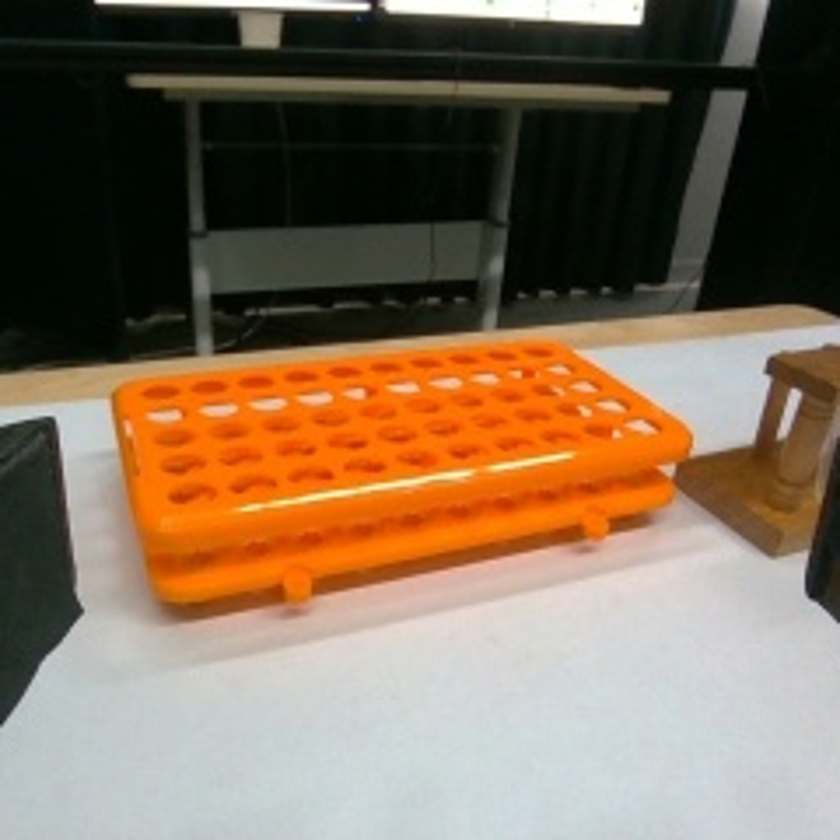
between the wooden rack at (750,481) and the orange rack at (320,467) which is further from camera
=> The wooden rack
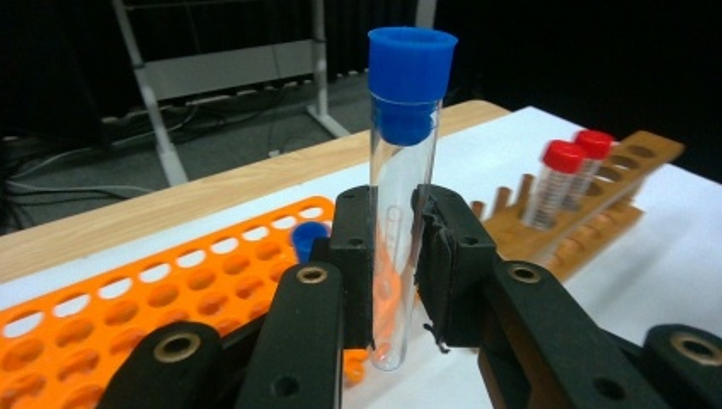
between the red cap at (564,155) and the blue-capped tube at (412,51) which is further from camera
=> The red cap
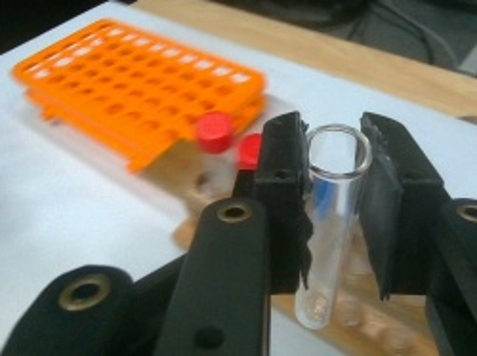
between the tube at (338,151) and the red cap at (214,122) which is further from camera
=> The red cap
